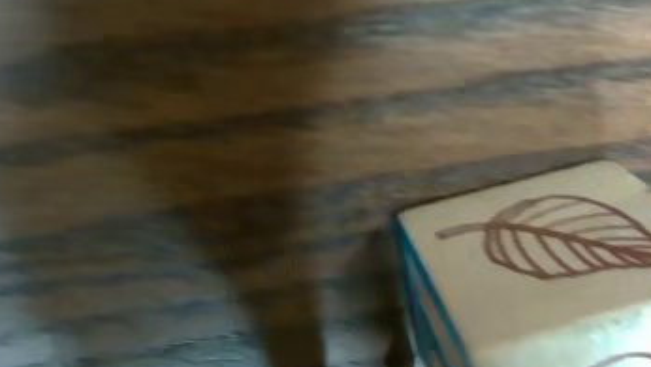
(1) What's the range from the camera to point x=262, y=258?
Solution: 8.2 centimeters
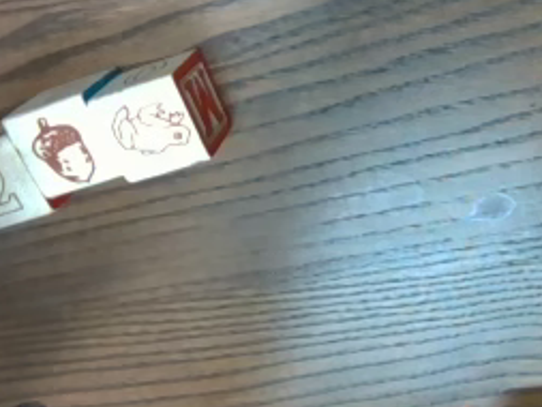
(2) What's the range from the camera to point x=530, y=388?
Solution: 28.2 centimeters
